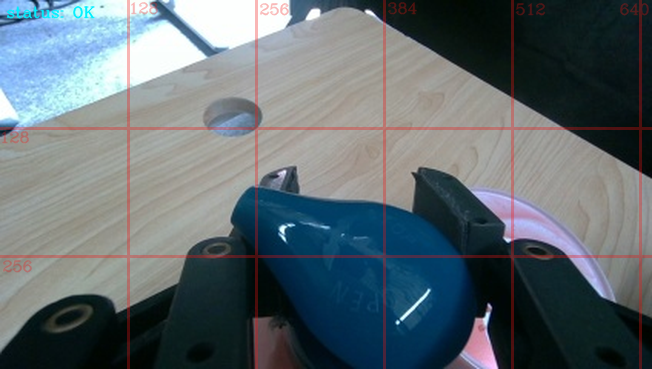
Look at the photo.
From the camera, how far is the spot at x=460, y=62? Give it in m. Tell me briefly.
Looks like 1.170 m.
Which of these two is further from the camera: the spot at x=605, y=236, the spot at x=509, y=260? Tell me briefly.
The spot at x=605, y=236 is more distant.
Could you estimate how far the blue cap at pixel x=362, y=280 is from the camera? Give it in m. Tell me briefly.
Close to 0.072 m.
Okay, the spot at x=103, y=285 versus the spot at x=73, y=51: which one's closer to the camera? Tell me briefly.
the spot at x=103, y=285
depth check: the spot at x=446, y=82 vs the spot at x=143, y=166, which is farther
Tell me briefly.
The spot at x=446, y=82 is farther.
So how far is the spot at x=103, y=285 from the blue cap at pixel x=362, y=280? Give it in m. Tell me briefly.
Looks like 0.188 m.
